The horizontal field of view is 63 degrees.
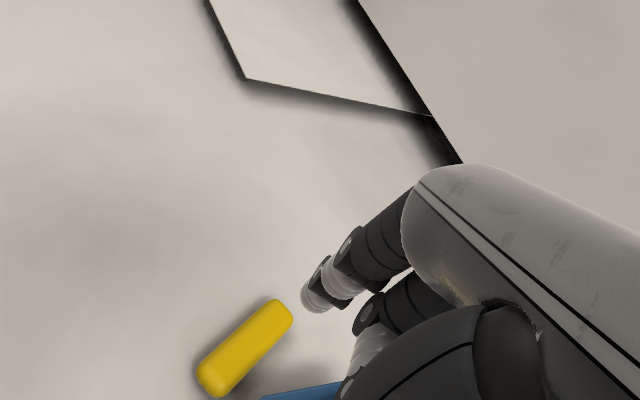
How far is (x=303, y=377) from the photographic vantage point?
495 mm

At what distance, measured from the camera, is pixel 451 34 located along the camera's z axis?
0.86m

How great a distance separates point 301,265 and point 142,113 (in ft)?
0.80

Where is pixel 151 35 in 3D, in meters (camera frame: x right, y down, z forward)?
(-0.216, -0.211, 0.667)

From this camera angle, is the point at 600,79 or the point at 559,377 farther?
the point at 600,79

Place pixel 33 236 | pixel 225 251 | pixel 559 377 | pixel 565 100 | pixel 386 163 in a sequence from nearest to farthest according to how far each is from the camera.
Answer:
1. pixel 559 377
2. pixel 33 236
3. pixel 225 251
4. pixel 565 100
5. pixel 386 163

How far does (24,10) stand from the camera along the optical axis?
0.56m

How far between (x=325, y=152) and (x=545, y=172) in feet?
1.05

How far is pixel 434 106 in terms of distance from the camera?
88.7 centimetres

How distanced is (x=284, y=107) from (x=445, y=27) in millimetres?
325

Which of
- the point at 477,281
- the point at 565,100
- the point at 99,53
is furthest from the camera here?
the point at 565,100

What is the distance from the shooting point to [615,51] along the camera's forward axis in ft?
2.27

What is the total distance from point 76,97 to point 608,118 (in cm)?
65.6

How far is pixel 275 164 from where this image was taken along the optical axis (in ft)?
2.18

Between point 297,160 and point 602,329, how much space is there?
0.62m

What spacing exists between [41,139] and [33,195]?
0.07m

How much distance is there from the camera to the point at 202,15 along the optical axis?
2.526 ft

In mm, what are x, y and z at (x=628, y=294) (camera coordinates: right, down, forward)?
(50, 15, 84)

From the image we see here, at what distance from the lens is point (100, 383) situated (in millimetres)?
382

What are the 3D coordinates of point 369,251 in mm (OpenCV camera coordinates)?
(20, 20, 207)

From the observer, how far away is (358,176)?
768 millimetres

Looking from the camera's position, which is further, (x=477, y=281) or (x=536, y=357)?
(x=477, y=281)
